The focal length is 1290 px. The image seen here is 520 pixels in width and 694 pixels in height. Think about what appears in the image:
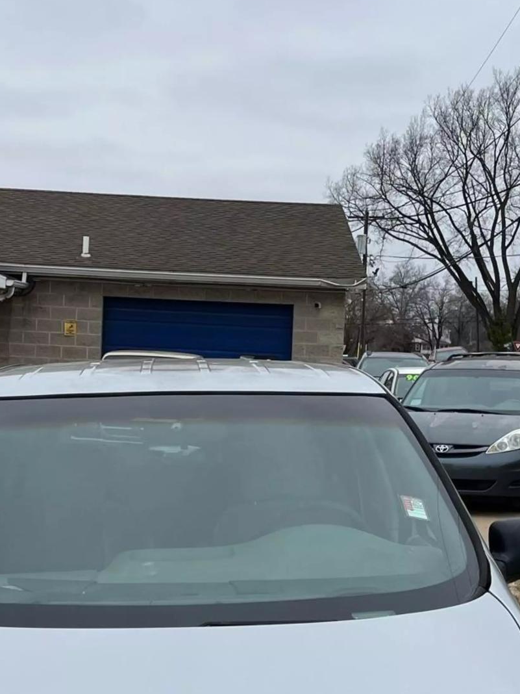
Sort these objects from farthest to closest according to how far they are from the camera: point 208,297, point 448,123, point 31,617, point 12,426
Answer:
point 448,123, point 208,297, point 12,426, point 31,617

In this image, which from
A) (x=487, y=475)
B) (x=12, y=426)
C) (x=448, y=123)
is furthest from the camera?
(x=448, y=123)

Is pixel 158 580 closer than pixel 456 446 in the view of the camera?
Yes

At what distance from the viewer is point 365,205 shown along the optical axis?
54.4 m

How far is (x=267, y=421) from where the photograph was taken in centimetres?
385

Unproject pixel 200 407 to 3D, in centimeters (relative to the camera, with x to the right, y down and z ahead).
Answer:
(-18, 18, 387)

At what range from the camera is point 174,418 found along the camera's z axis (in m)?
3.81

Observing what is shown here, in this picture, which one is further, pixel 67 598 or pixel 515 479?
pixel 515 479

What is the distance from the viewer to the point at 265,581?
10.6 ft

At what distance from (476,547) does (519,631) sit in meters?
0.47

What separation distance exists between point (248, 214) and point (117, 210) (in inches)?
103

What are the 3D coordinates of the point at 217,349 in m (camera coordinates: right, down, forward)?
(-0.73, 0.05, 22.30)

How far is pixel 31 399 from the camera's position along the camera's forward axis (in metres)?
3.92

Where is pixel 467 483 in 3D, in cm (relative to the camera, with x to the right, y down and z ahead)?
(216, 142, 1344)

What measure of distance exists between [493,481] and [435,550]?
1028 centimetres

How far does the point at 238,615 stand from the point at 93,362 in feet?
5.61

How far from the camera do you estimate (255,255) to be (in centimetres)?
2309

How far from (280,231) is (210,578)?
70.9 ft

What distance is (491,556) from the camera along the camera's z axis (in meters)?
3.82

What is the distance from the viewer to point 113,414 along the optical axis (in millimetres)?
3817

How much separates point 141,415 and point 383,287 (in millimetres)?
67969

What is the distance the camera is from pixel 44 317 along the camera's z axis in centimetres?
2242

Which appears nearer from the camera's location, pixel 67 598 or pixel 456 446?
pixel 67 598
